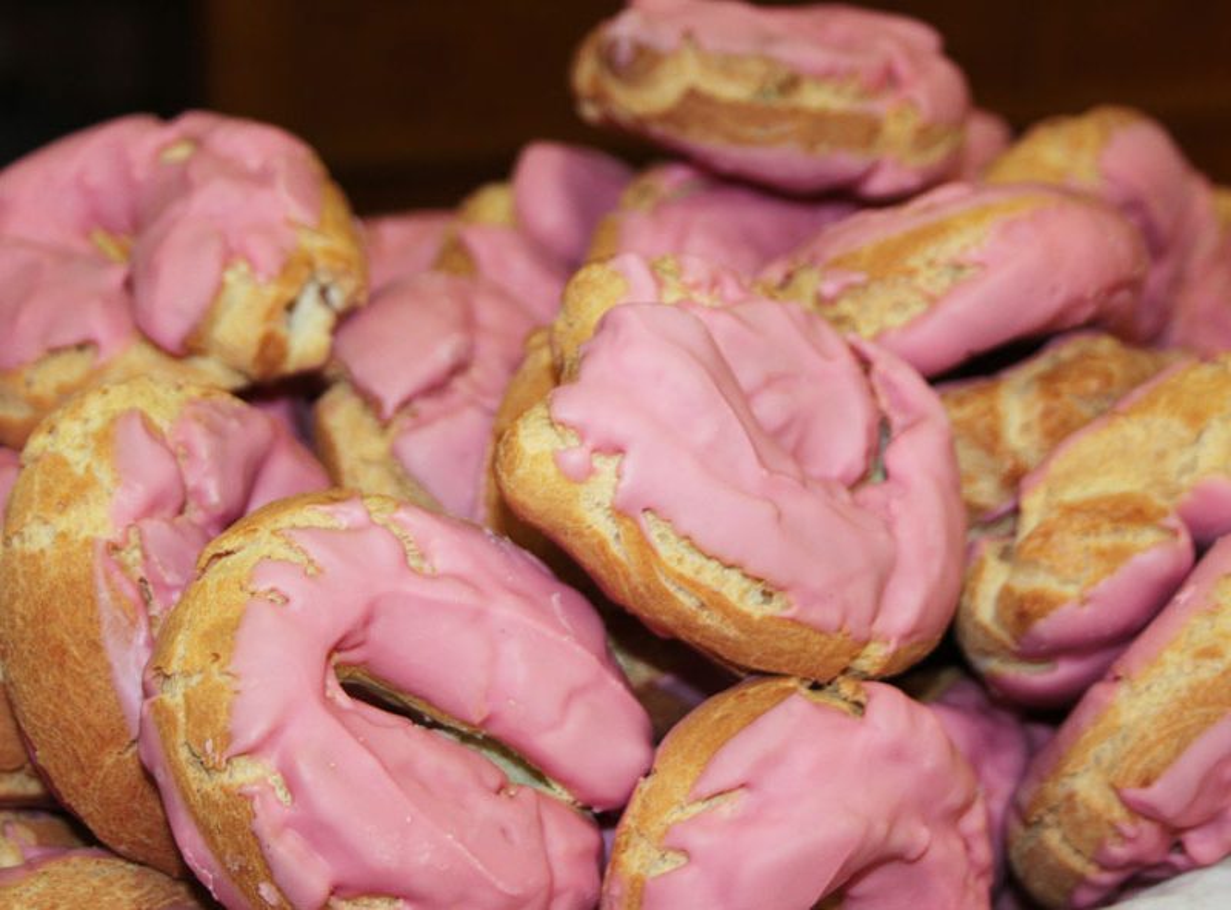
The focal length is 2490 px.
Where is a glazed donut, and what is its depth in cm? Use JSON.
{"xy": [750, 487], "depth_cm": 44.0}
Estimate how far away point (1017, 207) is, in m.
0.514
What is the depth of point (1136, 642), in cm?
46.1
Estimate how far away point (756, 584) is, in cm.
43.9
